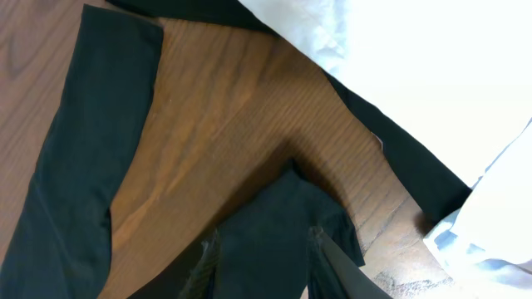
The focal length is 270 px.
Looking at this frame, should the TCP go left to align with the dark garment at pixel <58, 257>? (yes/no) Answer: yes
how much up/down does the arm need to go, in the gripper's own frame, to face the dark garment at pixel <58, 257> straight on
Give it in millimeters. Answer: down 180
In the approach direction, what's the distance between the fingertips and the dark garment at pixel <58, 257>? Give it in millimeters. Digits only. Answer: 163
